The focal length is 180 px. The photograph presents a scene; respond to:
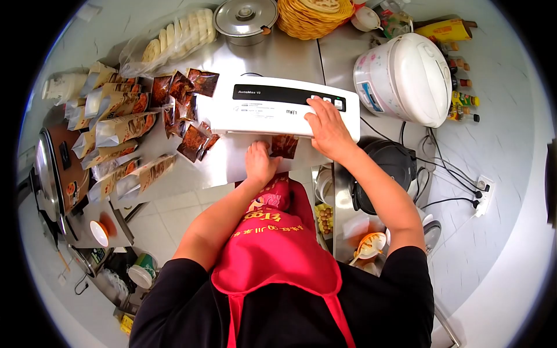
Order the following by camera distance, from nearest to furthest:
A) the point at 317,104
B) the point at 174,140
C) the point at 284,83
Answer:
the point at 317,104 → the point at 284,83 → the point at 174,140

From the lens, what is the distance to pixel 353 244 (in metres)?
0.778

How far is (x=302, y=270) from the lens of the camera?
0.258 metres

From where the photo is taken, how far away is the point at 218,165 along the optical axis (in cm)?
54.3

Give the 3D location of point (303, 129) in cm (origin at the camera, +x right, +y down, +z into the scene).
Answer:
(3.6, -12.7, 41.1)

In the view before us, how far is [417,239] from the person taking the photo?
27.7 cm

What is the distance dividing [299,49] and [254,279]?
2.177ft

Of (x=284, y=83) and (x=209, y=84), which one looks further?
(x=209, y=84)

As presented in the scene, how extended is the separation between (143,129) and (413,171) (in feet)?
3.141

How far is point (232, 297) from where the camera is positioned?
18.1 centimetres

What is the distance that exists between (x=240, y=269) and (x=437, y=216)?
40.23 inches

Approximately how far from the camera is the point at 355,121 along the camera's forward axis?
0.431 metres

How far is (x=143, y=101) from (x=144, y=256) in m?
1.860

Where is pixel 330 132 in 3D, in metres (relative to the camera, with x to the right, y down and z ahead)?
(0.092, -0.109, 0.366)

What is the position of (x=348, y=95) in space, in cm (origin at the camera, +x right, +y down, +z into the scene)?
(16.2, -23.9, 42.1)

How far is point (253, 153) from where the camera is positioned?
49.4 cm

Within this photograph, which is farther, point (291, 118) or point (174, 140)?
point (174, 140)

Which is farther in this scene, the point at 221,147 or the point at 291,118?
the point at 221,147

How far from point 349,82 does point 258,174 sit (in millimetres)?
425

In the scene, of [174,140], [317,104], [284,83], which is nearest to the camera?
[317,104]

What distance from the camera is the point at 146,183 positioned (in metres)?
0.342

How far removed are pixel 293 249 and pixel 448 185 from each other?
87.6cm

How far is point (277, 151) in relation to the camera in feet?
1.762
